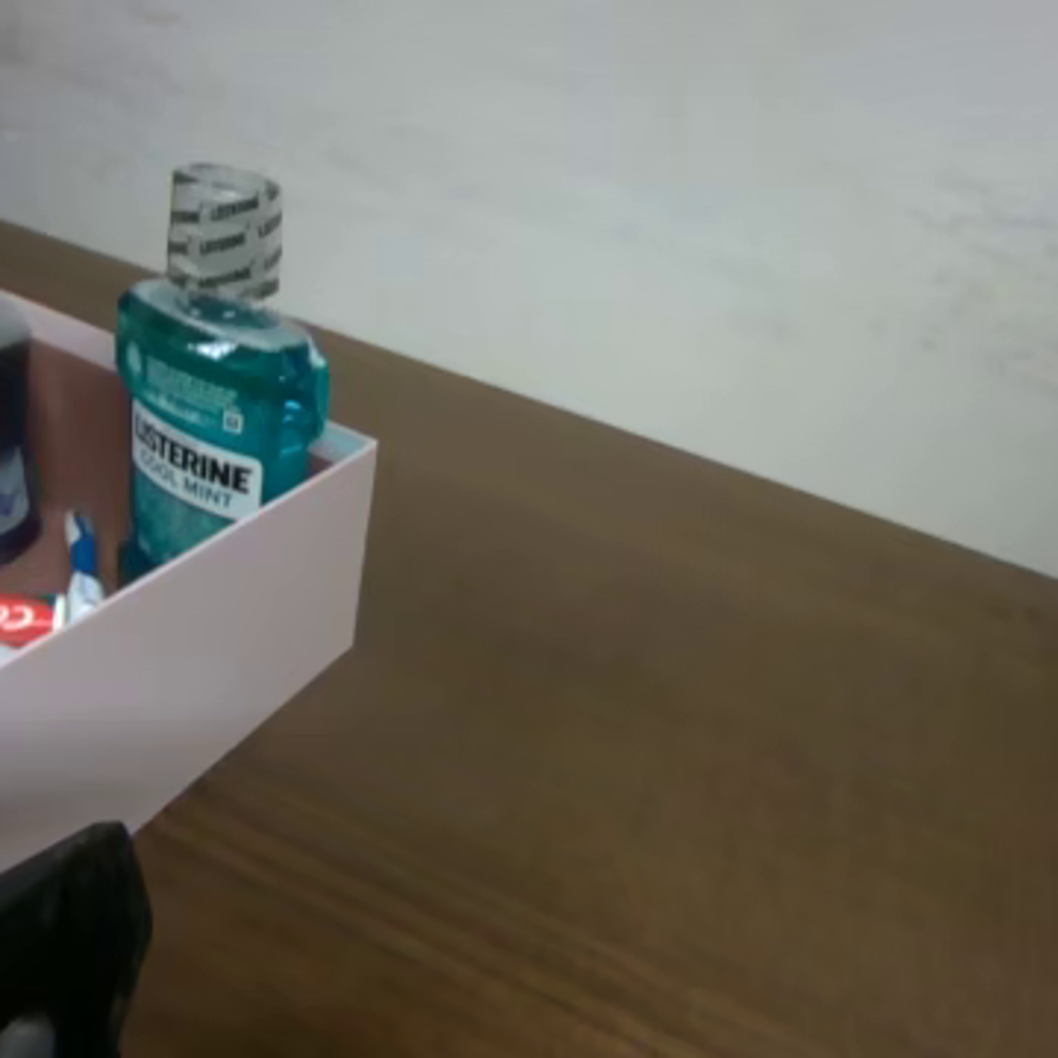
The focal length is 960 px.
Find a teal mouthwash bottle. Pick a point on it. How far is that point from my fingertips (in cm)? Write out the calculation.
Where the fingertips would meet: pixel (600, 875), depth ≈ 9.5 cm
Teal mouthwash bottle: pixel (221, 365), depth ≈ 29.0 cm
Ahead = object depth - fingertip depth = 29.0 - 9.5 = 19.5 cm
Right of the fingertips ≈ -11.6 cm
Down from the fingertips ≈ -8.4 cm
Straight-line distance = √(ahead² + right² + down²) = √(19.5² + (-11.6)² + (-8.4)²) = 24.2 cm
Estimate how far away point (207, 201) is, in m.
0.274
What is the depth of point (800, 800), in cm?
37.0
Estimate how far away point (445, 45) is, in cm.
58.3
